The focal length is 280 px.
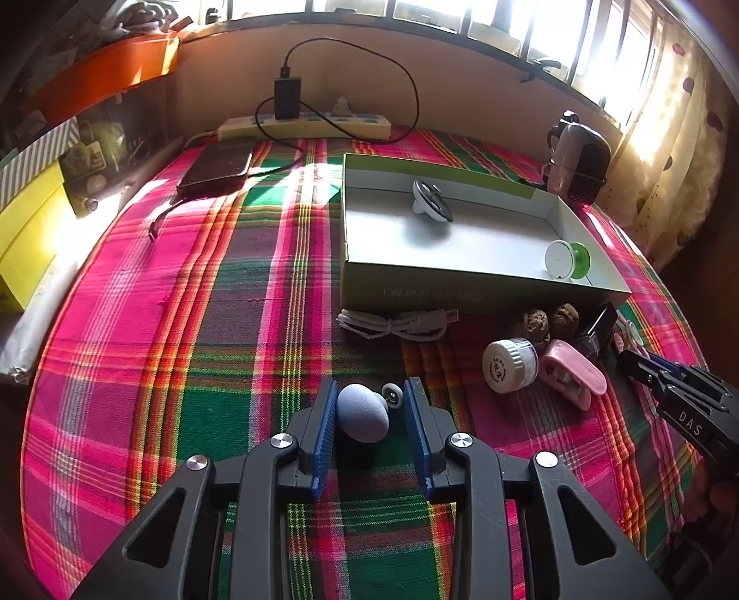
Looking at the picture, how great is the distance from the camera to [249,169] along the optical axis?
0.263m

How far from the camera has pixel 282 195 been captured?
0.230 m

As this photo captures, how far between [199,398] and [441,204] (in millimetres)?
223

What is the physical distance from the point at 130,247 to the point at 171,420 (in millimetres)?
165

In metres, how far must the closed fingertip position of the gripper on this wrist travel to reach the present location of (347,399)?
0.025

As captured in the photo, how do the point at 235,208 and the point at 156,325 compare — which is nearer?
the point at 156,325

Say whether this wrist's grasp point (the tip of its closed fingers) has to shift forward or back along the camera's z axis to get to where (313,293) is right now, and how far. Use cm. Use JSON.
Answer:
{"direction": "forward", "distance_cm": 3.5}

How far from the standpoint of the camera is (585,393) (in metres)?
0.134

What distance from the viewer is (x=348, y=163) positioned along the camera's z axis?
22.5cm

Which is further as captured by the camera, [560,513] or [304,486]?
[304,486]

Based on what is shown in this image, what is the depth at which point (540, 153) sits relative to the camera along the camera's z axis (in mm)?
496

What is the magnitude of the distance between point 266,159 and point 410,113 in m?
0.316

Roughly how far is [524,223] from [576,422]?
0.688 ft

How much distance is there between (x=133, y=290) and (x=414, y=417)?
19.7cm

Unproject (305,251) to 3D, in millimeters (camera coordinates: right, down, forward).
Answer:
(-44, -42, 189)

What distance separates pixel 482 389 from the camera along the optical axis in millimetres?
140

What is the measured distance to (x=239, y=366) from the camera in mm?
131

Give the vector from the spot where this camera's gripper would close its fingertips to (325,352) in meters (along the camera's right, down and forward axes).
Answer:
(-0.022, -0.015, 0.012)

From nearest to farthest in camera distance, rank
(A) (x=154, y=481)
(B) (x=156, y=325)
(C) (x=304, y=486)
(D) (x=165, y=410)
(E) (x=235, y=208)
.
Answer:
(C) (x=304, y=486), (A) (x=154, y=481), (D) (x=165, y=410), (B) (x=156, y=325), (E) (x=235, y=208)

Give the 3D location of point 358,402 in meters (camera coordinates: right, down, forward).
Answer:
(-0.004, 0.034, 0.105)

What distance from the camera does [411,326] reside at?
0.148 m

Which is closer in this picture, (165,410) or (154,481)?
(154,481)

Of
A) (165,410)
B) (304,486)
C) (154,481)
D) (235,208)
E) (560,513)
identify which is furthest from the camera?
(235,208)

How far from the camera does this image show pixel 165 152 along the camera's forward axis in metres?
0.322

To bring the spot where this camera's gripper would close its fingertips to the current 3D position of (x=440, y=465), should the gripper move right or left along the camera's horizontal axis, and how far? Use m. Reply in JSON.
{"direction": "right", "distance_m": 0.021}

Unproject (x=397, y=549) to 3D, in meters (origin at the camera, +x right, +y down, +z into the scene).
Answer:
(0.012, 0.098, 0.087)

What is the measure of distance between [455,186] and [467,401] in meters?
0.204
